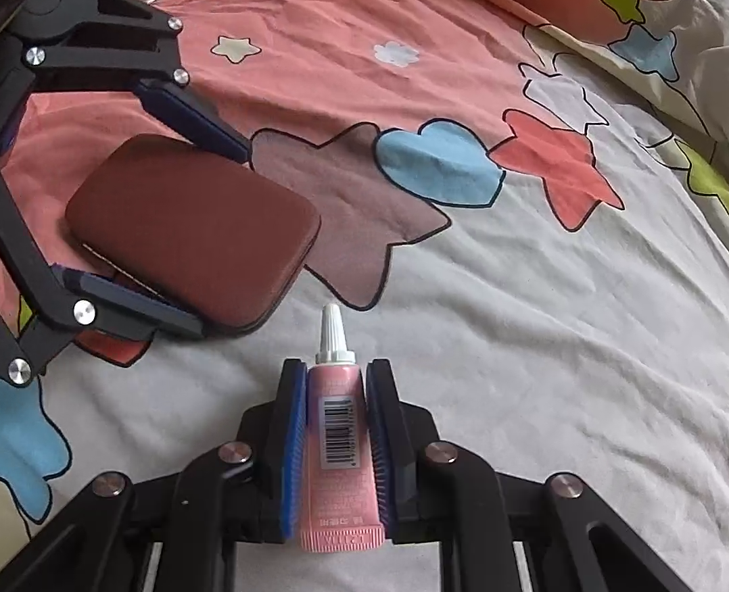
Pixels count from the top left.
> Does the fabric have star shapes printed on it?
Yes, it does.
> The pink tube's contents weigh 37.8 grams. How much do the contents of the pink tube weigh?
The contents of the pink tube weigh 37.8 grams.
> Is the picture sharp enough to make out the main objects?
Yes, the main objects are reasonably clear, though the image is a little soft and grainy.
> Which of the spot at (229, 22) and the spot at (132, 116) is at the front, depth-wise?
The spot at (132, 116)
> For this photo, is the spot at (469, 4) or the spot at (35, 30) closer to the camera?
The spot at (35, 30)
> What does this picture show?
A black gripper holds a small pink tube with a white cap over a patterned cloth, while another gripper at the left is around a reddish-brown rounded case.
> Is the spot at (575, 30) less than 100 millimetres away from where the picture was taken? Return a boolean.
False
> Let me know the depth of the small pink tube at pixel (339, 450). No need to be exact. Don't use digits.
One hundred eight millimetres
